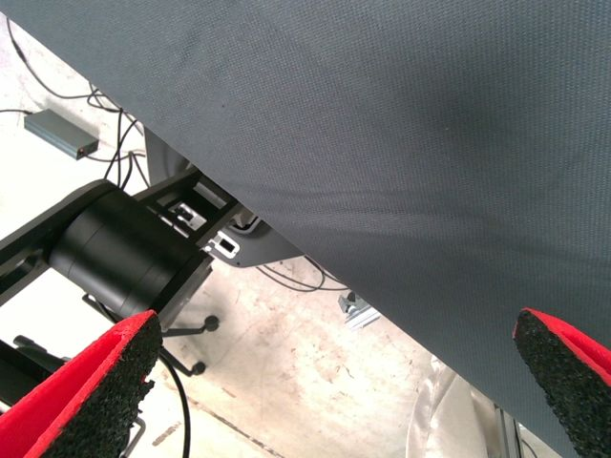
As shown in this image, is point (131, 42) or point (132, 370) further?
point (131, 42)

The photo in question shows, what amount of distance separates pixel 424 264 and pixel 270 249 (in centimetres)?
79.5

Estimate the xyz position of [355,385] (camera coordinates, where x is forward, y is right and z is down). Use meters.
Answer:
(1.701, 0.219, 0.695)

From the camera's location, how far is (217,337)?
1.832 meters

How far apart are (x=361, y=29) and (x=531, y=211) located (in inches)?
3.16

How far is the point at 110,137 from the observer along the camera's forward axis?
1.323 m

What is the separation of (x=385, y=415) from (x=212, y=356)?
3.026 feet

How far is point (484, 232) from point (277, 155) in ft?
0.261

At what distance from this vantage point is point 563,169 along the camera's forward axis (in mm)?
112

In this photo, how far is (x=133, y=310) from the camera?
419 mm

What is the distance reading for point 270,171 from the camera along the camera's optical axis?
0.463 feet

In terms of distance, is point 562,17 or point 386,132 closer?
point 562,17

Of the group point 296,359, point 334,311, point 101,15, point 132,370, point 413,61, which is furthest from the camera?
point 296,359

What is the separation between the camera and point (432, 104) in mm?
113

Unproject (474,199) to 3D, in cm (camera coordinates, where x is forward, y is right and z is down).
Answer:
(12.5, 5.6, -1.2)

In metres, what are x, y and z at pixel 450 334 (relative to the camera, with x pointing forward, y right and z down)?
(0.160, 0.062, 0.043)

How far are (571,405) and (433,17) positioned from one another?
0.102 m

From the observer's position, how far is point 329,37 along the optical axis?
0.111 meters

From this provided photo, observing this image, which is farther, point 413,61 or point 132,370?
point 413,61

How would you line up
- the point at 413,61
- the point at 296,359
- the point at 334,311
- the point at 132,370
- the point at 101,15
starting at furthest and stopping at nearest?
1. the point at 296,359
2. the point at 334,311
3. the point at 101,15
4. the point at 413,61
5. the point at 132,370

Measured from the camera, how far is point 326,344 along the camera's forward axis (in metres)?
1.608

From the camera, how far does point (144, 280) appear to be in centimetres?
41.2

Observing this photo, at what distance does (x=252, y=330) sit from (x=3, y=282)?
4.573 feet
